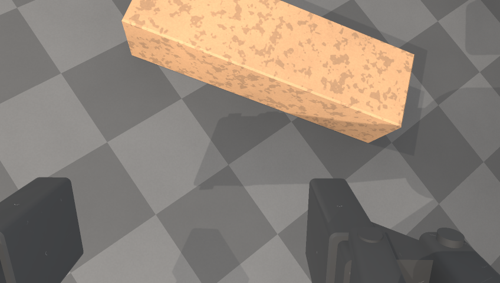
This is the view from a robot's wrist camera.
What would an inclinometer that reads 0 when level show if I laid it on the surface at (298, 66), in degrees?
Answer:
roughly 0°
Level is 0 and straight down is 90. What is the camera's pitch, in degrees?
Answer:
roughly 72°
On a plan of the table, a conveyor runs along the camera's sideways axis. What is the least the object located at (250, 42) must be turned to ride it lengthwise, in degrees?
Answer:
roughly 18°
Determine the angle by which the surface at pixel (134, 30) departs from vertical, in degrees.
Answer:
roughly 0°
